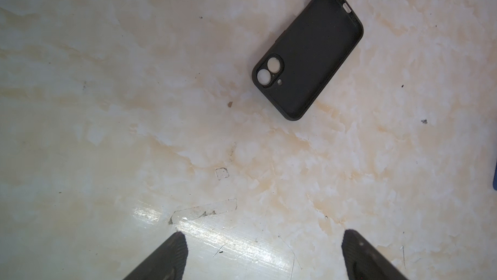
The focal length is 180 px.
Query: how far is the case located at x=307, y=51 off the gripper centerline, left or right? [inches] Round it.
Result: 2 inches right.
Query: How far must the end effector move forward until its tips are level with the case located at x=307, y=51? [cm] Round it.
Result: ~17 centimetres.
